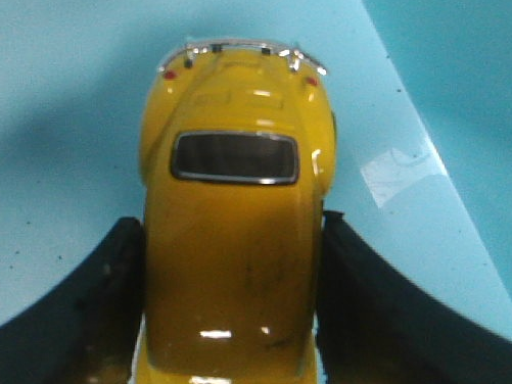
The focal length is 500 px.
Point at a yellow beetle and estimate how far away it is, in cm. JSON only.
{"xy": [239, 134], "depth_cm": 11.2}
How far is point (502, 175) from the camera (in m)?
0.18
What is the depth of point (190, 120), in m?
0.11
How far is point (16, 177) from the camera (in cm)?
17.6
